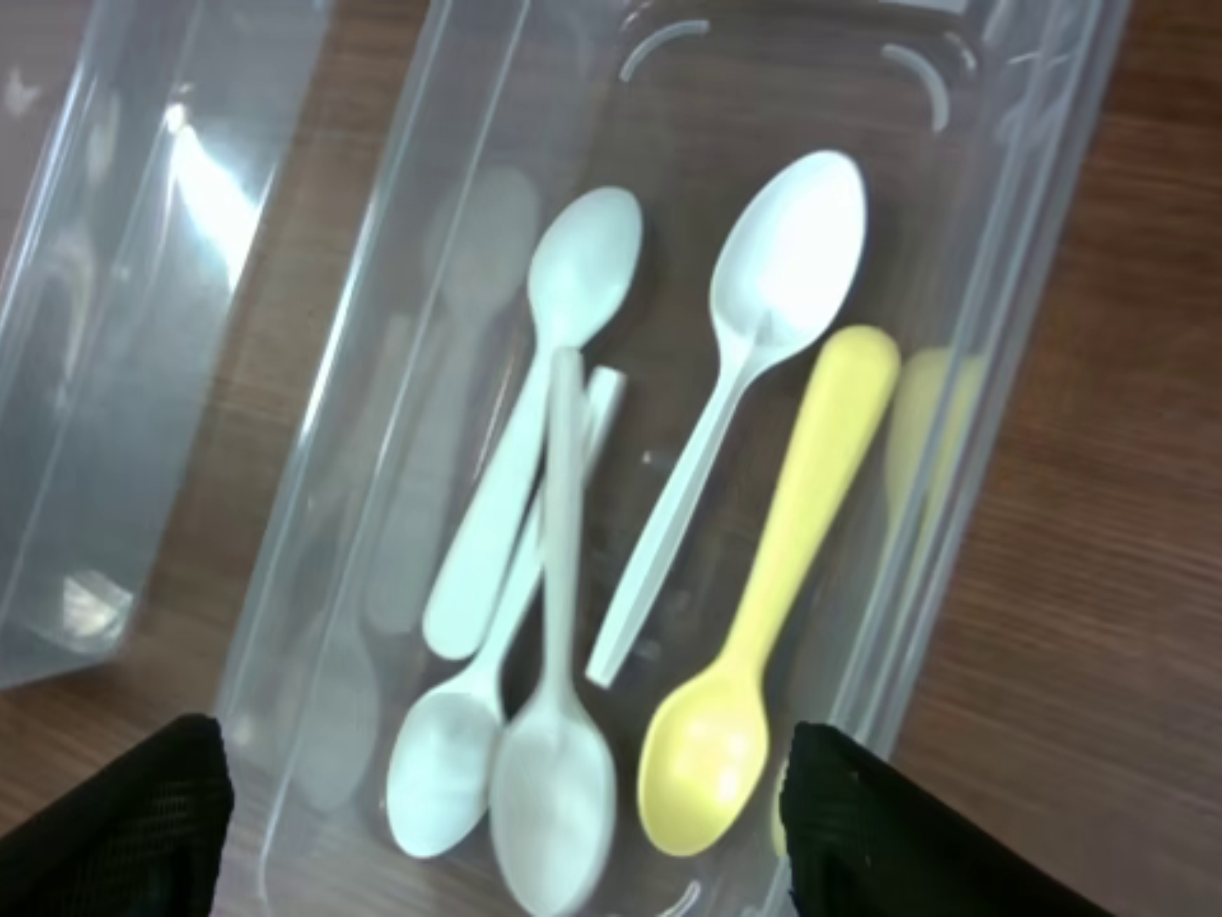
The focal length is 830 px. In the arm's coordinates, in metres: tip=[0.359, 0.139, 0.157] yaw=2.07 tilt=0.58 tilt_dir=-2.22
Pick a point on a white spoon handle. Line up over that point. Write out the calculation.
White spoon handle: pixel (645, 574)
Going straight down, the gripper lands at: (646, 621)
Gap right in the picture: about 0.000 m
Gap up in the picture: about 0.015 m
Picture right, in the arm's axes = (cos(yaw), sin(yaw)) = (cos(2.07), sin(2.07)) = (-0.479, 0.878)
Picture up, in the arm's axes = (-sin(yaw), cos(yaw)) = (-0.878, -0.479)
Move = gap right * picture right + gap up * picture up = 0.000 * (-0.479, 0.878) + 0.015 * (-0.878, -0.479) = (-0.013, -0.007) m
Target = tip + move = (0.359, 0.139) + (-0.013, -0.007) = (0.346, 0.132) m
Length of the move = sqrt((-0.013)^2 + (-0.007)^2) = 0.015 m
Lined up before moving (within 0.02 m)? 0.015 < 0.02, so yes
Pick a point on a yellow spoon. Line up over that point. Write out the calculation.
Yellow spoon: pixel (706, 734)
Going straight down, the gripper lands at: (646, 621)
Gap right in the picture: about 0.019 m
Gap up in the picture: about -0.031 m
Picture right, in the arm's axes = (cos(yaw), sin(yaw)) = (cos(2.07), sin(2.07)) = (-0.479, 0.878)
Picture up, in the arm's axes = (-sin(yaw), cos(yaw)) = (-0.878, -0.479)
Move = gap right * picture right + gap up * picture up = 0.019 * (-0.479, 0.878) + (-0.031) * (-0.878, -0.479) = (0.018, 0.032) m
Target = tip + move = (0.359, 0.139) + (0.018, 0.032) = (0.377, 0.171) m
Length of the move = sqrt(0.018^2 + 0.032^2) = 0.037 m
Lined up before moving (within 0.02 m)? 0.037 >= 0.02, so no
